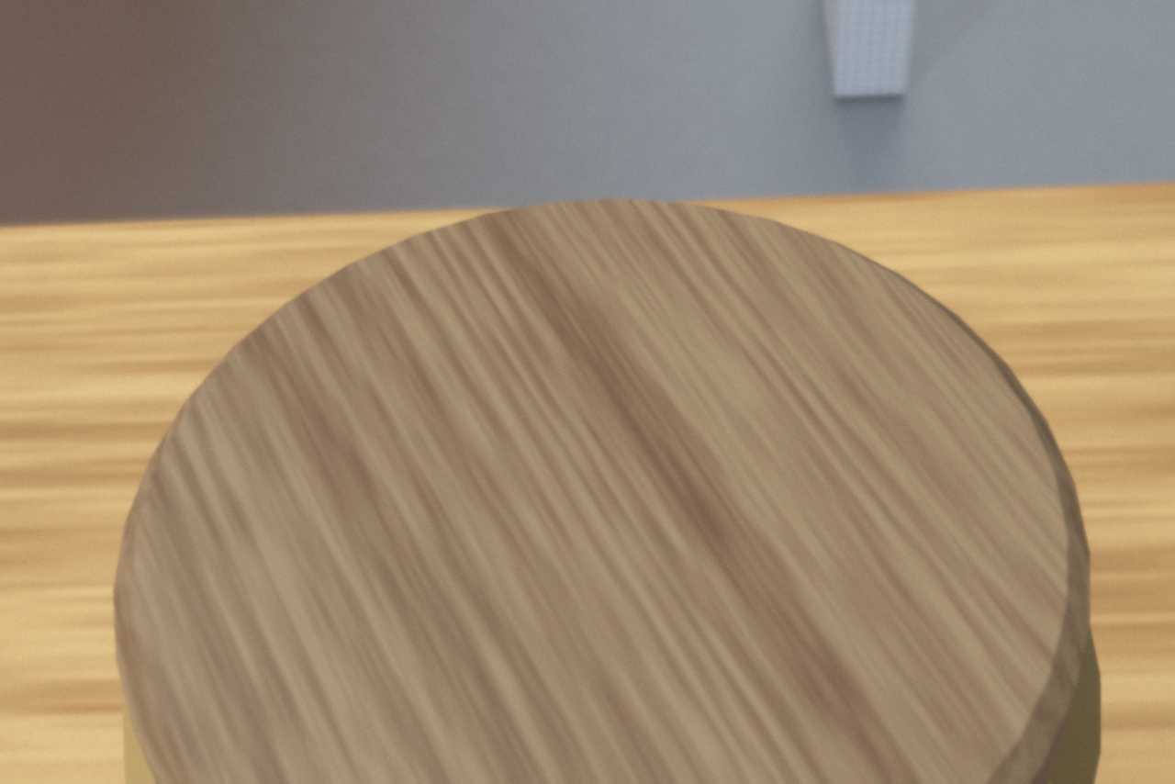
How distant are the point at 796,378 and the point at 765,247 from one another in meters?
0.02

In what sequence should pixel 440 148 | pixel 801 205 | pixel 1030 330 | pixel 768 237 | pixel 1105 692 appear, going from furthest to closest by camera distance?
pixel 440 148 → pixel 801 205 → pixel 1030 330 → pixel 1105 692 → pixel 768 237

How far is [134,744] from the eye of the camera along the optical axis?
169 mm

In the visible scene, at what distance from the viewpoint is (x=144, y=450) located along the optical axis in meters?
0.36

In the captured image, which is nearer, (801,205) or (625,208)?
(625,208)

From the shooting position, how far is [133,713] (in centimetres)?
15.1

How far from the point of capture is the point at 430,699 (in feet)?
0.49

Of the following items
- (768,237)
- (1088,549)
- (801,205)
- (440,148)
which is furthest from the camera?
(440,148)

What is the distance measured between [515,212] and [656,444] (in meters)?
0.03

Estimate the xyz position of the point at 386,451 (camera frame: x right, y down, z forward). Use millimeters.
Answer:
(-17, 5, 164)

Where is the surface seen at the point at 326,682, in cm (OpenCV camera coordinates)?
(-2.0, 2.2, 15.0)

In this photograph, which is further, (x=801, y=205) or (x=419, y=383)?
(x=801, y=205)

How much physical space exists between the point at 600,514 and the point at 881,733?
2.9cm

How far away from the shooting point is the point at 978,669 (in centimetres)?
14.7

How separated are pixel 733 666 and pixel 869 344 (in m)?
0.04

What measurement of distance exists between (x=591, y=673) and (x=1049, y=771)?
36 millimetres

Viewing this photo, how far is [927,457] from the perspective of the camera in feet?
0.53

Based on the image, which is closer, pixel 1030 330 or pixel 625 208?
pixel 625 208

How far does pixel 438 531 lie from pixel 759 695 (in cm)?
3.0

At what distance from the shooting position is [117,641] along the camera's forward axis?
0.509ft

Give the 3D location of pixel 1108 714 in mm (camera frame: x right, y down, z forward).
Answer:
(84, 52, 317)

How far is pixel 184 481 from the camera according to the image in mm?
163

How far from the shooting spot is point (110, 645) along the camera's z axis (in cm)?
33.6
